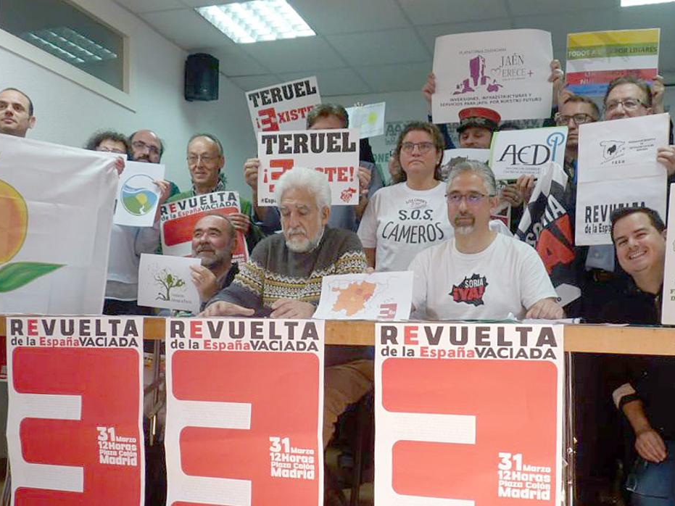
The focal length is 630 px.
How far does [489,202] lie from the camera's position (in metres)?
2.34

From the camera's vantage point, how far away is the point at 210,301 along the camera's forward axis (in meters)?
2.42

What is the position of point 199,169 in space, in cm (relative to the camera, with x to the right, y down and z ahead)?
(-74, -45, 343)

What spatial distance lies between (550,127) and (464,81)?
2.11 feet

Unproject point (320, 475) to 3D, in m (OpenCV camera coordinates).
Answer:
(-0.04, 0.50, 1.41)

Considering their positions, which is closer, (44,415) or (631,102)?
(44,415)

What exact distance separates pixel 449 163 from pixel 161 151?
1.74 metres

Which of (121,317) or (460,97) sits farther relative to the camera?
(460,97)

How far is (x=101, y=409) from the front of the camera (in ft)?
5.31

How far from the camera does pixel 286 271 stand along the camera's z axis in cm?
236

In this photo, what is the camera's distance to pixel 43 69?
464 centimetres

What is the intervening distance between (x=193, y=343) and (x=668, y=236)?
1.17 m

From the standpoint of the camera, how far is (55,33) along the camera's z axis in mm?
4872

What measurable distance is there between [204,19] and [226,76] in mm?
1554

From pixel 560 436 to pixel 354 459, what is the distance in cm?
98

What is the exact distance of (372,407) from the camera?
7.02ft

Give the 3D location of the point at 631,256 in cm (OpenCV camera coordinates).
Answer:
(101, 1, 211)

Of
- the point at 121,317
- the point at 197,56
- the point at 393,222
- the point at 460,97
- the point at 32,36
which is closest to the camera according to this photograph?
the point at 121,317

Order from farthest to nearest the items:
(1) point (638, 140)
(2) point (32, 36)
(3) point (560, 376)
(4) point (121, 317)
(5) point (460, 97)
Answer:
(2) point (32, 36), (5) point (460, 97), (1) point (638, 140), (4) point (121, 317), (3) point (560, 376)

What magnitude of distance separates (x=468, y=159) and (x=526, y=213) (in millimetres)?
536

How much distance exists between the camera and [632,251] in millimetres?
2098

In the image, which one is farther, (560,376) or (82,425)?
(82,425)

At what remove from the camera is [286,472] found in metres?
1.43
